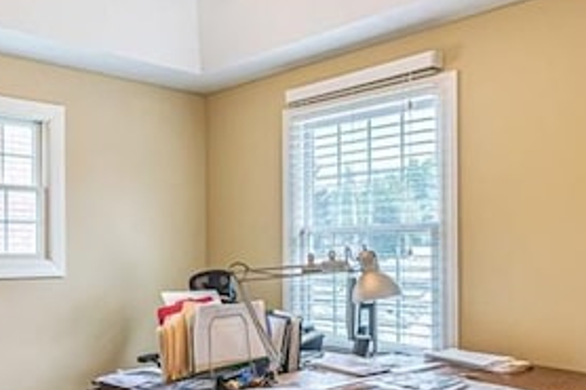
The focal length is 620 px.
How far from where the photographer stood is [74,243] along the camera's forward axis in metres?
3.59

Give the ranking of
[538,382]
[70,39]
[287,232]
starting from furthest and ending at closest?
1. [287,232]
2. [70,39]
3. [538,382]

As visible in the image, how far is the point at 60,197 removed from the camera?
11.6 ft

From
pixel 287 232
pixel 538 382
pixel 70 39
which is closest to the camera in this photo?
pixel 538 382

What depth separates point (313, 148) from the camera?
3909mm

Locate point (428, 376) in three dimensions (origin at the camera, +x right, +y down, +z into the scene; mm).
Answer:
(531, 734, 2545)

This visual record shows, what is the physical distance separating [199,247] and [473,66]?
80.5 inches

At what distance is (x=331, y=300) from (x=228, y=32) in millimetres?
1694

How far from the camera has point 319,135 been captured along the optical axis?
3885 mm

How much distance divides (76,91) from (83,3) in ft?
1.89

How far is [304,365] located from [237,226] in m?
1.62

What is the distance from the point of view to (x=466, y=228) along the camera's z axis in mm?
3270

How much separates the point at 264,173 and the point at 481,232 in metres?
1.45

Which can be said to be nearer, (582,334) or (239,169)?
(582,334)

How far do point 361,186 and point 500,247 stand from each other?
827mm

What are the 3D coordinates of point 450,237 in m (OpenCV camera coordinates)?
(0.75, 0.23, 3.30)

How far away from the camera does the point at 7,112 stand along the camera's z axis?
3.36 m

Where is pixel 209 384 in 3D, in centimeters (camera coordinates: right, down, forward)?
(-33, 76, 239)

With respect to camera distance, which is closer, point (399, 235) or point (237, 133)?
point (399, 235)

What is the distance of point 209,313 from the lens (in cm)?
227

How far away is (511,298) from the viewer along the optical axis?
3.10 metres

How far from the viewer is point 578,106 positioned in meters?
3.01

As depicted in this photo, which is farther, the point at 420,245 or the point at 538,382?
the point at 420,245
